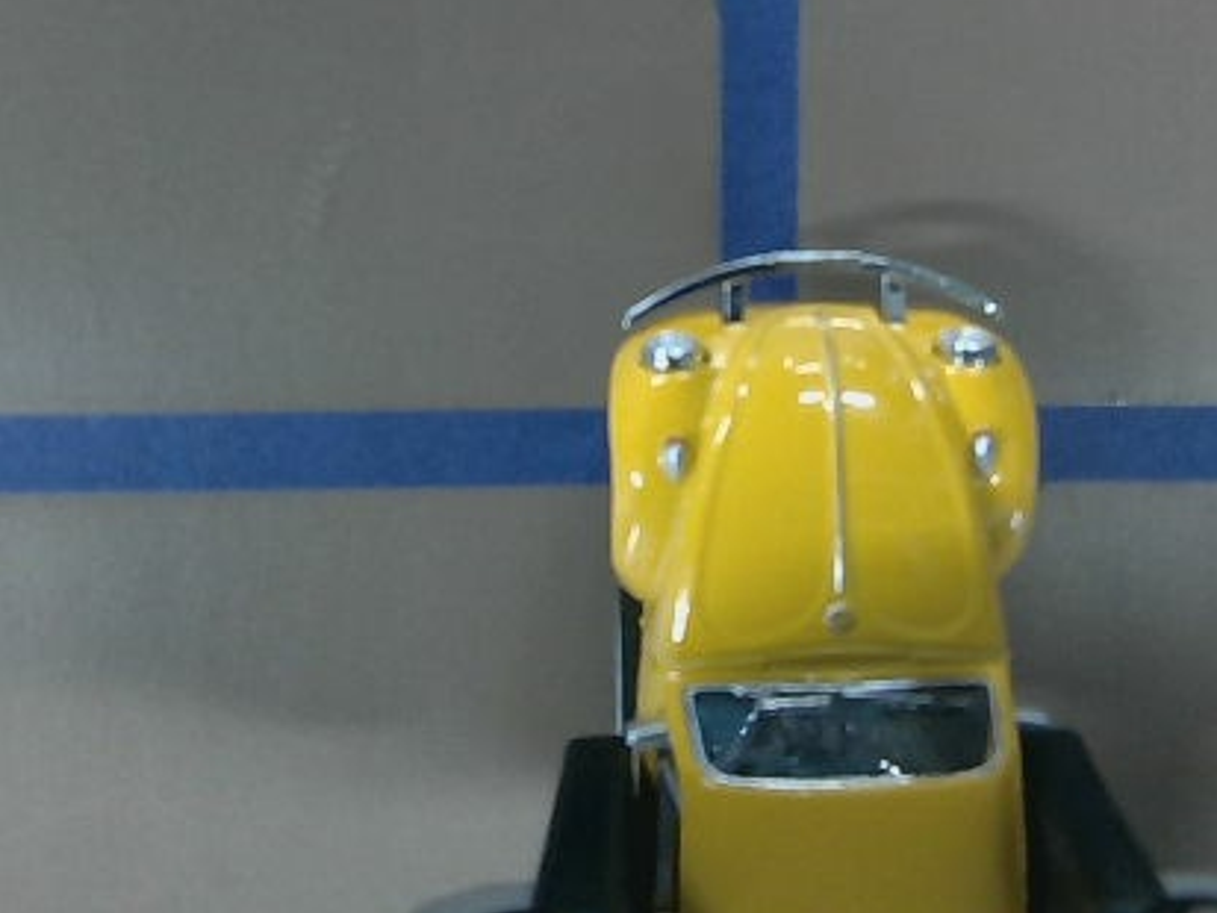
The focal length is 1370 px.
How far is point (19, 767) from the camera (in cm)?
17.8
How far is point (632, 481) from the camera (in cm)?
14.9
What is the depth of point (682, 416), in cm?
14.8
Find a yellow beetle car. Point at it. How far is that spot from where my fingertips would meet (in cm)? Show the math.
Where the fingertips would meet: at (818, 825), depth ≈ 16.0 cm
Yellow beetle car: at (826, 460), depth ≈ 14.4 cm
Forward = object depth − fingertip depth = 14.4 − 16.0 = -1.6 cm
Right of the fingertips ≈ 0.0 cm
Down from the fingertips ≈ -4.4 cm
Distance = √(forward² + right² + down²) = √((-1.6)² + 0.0² + (-4.4)²) = 4.7 cm
